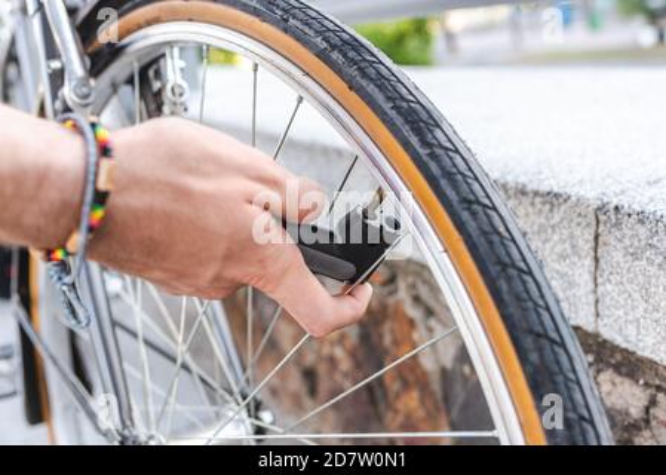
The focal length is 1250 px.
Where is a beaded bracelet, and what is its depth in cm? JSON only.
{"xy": [86, 217], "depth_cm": 66.9}
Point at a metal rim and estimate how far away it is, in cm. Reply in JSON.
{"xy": [370, 156], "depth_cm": 75.8}
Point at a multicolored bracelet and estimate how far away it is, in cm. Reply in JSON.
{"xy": [97, 193], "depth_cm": 67.1}
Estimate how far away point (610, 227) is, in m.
0.95
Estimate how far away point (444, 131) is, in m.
0.74
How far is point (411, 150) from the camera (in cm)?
72.9
